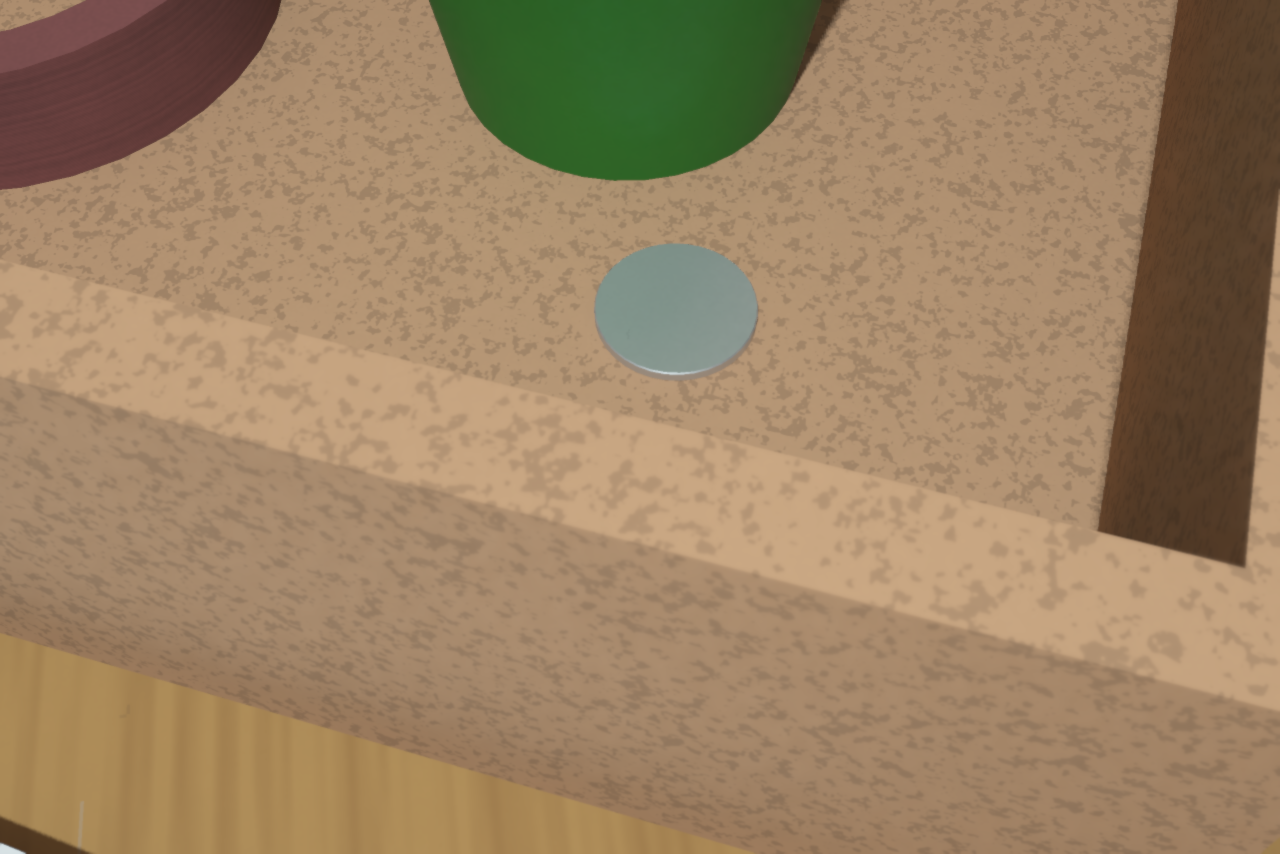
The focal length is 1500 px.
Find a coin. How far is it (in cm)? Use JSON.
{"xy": [676, 311], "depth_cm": 22.9}
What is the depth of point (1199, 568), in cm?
12.7
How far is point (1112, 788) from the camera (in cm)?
14.2
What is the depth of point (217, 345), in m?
0.140
